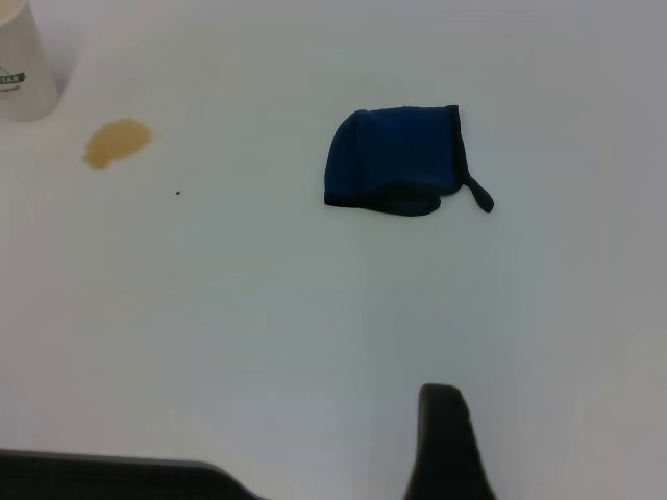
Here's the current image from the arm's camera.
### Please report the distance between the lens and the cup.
62.5 centimeters.

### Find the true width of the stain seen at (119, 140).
6.7 centimeters.

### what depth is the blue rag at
60.6 centimeters.

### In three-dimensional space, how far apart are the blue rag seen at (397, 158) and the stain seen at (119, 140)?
27.7 centimeters.

